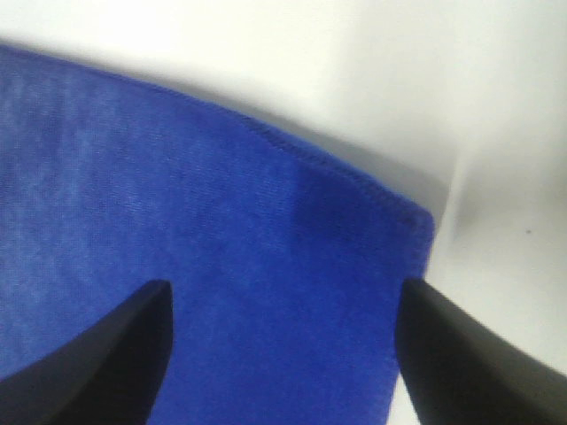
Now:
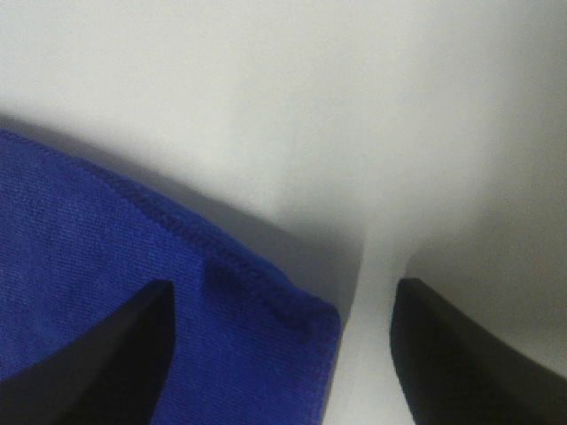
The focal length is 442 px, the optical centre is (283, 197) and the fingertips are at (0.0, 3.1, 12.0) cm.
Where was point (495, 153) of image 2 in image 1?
out of view
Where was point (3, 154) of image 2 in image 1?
[141, 105]
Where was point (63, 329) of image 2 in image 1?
[193, 248]
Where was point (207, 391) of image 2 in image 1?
[314, 294]
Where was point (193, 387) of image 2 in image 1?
[300, 291]
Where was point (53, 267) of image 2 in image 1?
[185, 196]
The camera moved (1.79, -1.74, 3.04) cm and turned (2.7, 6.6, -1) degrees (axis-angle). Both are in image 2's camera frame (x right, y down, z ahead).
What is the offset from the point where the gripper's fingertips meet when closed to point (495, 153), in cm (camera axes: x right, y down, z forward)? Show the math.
Match in image 1: out of view, so can't triangulate
Depth by eye ≈ 12.3 cm
Right of the camera = (x - centre x) · depth / focal length = (495 - 283) · 12.3 / 442 = 5.9 cm
Down from the camera = (y - centre y) · depth / focal length = (153 - 197) · 12.3 / 442 = -1.2 cm
From the fingertips = (right, down, depth) - fingertips = (5.9, -1.2, 12.3) - (0.0, 3.1, 12.0) = (5.9, -4.3, 0.3) cm
Between the fingers? no
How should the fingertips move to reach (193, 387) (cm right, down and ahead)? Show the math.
Match in image 1: (300, 291)
Lens distortion: small
Corrected for the turn = (300, 291) rotated by (-2.7, -6.6, 1) degrees = (247, 313)
Shift in y = 313 - 387 = -74 px
Pixels from centre = 313 - 197 = 116 px
Depth = (focal length · move down - pixels from centre · move ahead) / shift = (442 · (-1.74) - 116 · 3.04) / (-74) = (-769.08 - 352.64) / (-74) = -1121.72 / (-74) = 15.2 cm
Right of the camera = (x - centre x) · depth / focal length = (193 - 283) · 15.2 / 442 = -3.1 cm
Down from the camera = (y - centre y) · depth / focal length = (387 - 197) · 15.2 / 442 = 6.5 cm
From the fingertips = (right, down, depth) - fingertips = (-3.1, 6.5, 15.2) - (0.0, 3.1, 12.0) = (-3.1, 3.4, 3.2) cm
Between the fingers? no
